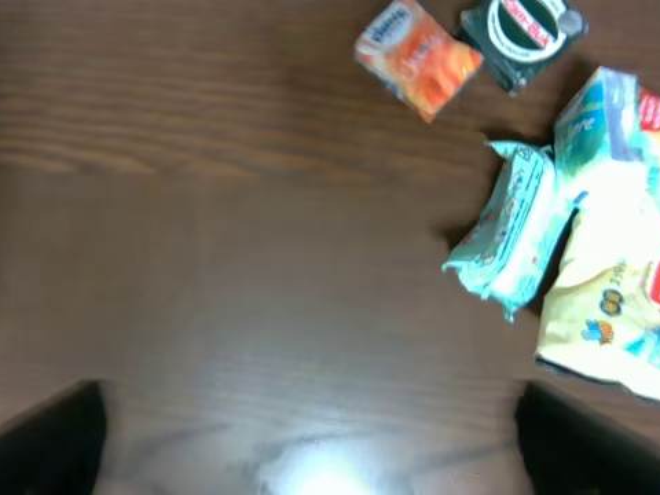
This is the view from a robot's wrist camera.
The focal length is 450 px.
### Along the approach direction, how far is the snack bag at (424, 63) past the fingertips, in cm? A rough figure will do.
Approx. 25cm.

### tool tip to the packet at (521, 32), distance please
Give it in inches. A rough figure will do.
Approximately 12in.

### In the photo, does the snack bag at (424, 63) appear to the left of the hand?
no

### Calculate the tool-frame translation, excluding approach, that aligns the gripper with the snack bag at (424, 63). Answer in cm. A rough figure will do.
Right by 8cm, up by 5cm.

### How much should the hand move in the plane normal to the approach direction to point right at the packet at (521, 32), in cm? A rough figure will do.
Right by 15cm, up by 7cm.

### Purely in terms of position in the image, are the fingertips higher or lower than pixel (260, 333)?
Lower.

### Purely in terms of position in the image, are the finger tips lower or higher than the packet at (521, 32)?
Lower.

